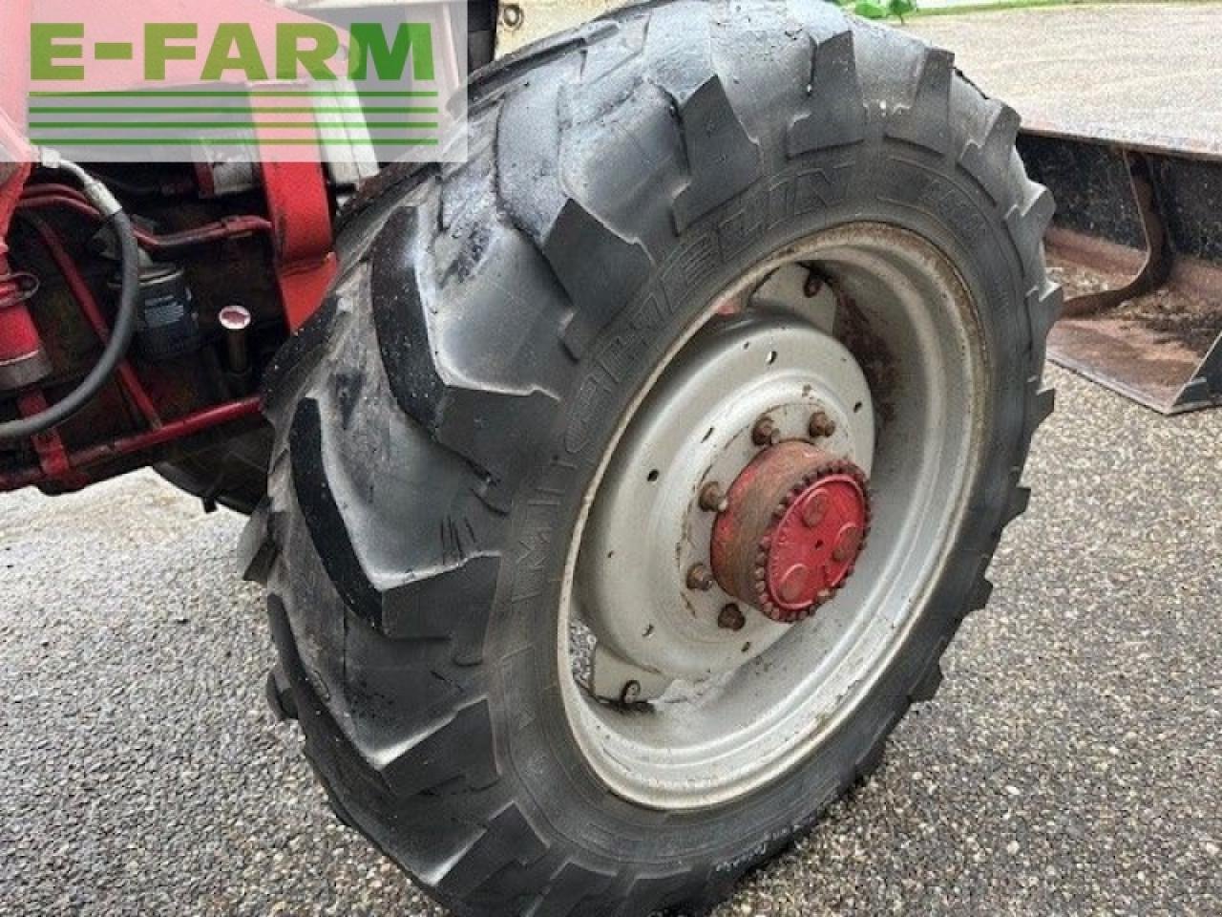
> Depth comparison between the wheel rim near (709,429) and point (1194,479): which is farther?
point (1194,479)
> Estimate the true distance between the wheel rim near (709,429) and the metal bracket near (1152,243). Report lengths in metres. Leave out the unit.
1.94
> Depth reading at the metal bracket near (1152,243) in metres? Leave out the unit.
3.43
